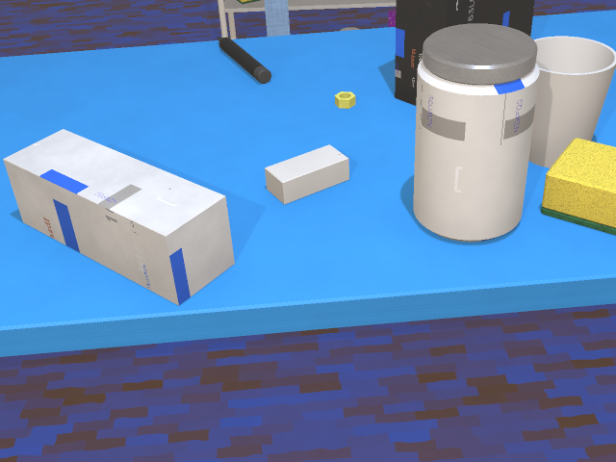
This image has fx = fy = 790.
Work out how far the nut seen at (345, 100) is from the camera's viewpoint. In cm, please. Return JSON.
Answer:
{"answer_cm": 83}
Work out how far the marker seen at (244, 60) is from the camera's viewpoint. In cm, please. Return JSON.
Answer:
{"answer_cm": 92}
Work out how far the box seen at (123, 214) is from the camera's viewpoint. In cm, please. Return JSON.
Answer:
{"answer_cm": 58}
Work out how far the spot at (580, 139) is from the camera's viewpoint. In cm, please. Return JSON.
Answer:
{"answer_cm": 68}
